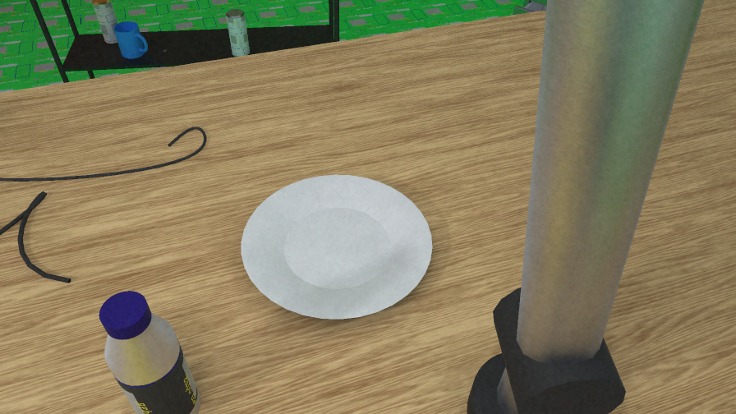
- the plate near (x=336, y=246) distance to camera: 24 inches
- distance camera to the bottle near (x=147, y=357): 15 inches
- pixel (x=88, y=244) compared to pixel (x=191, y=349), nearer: Pixel (x=191, y=349)
